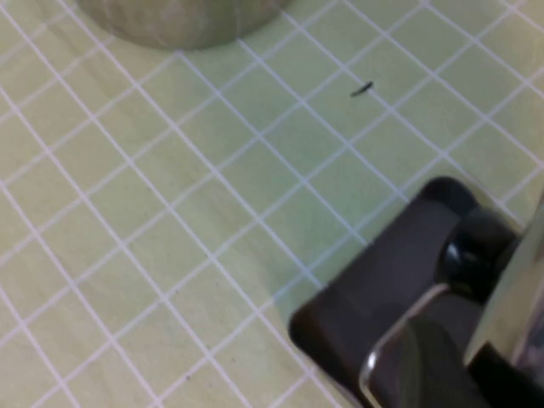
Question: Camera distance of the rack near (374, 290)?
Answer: Estimated at 13 in.

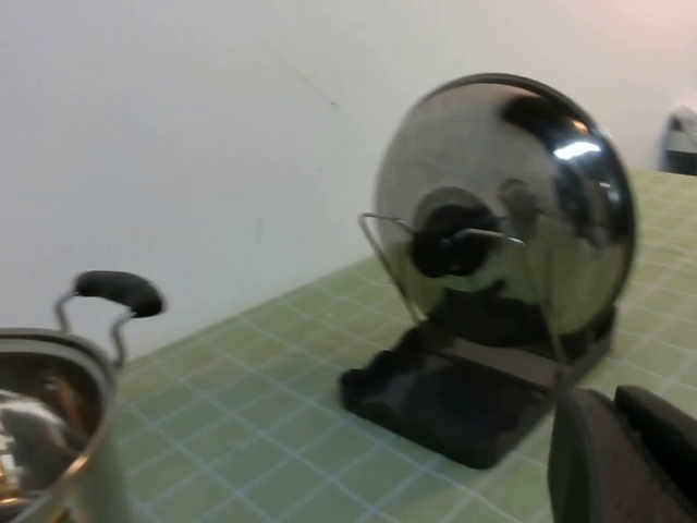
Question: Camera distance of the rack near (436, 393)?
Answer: Estimated at 21 in.

